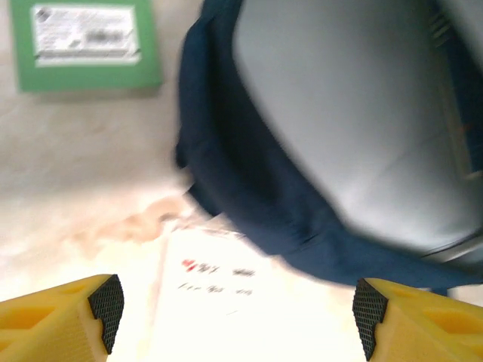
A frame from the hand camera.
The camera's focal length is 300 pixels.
How big is the sideways gap from the hand to the thin green book at column 84, row 45, and which way? No need to be exact.
=> 11 cm to the left
how much do i slide the jaws over and up or down so they're lined up on the flat white packet at column 215, row 295
No need to be exact.
=> 2 cm to the left, then 10 cm down
how far is the thin green book at column 84, row 45 off the gripper line vertically in the hand cam
No need to be exact.
=> 7 cm up
Is the gripper going to be short of the flat white packet at column 215, row 295 even after moving 4 cm in the direction it points?
=> yes
